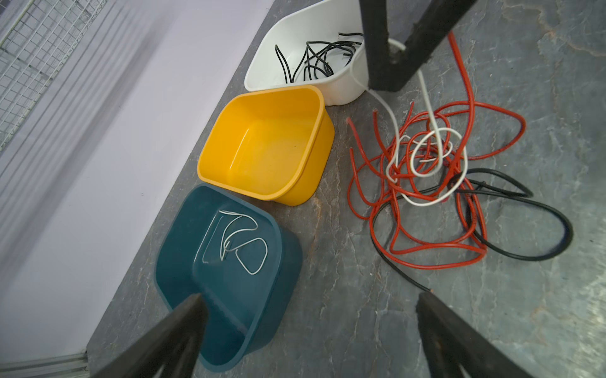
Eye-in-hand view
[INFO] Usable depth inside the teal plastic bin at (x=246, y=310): 2.5 inches
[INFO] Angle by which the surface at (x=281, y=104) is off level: 84°
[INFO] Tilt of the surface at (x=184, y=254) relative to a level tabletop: 80°
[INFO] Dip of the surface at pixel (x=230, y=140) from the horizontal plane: 79°
